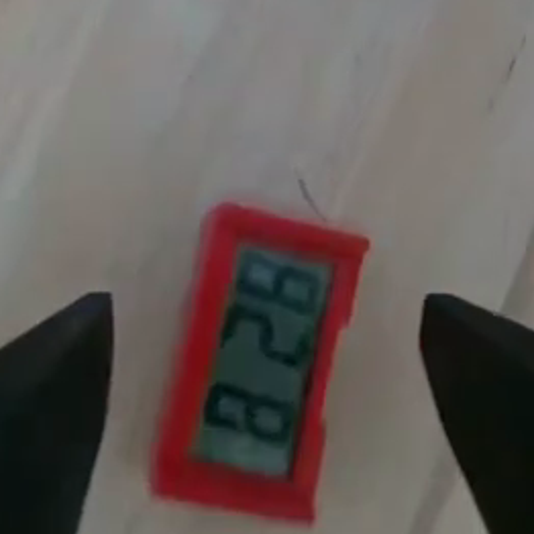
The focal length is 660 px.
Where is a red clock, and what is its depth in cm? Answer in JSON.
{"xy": [237, 449], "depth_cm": 14.1}
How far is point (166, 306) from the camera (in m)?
0.150
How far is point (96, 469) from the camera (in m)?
0.145
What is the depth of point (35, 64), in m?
0.151
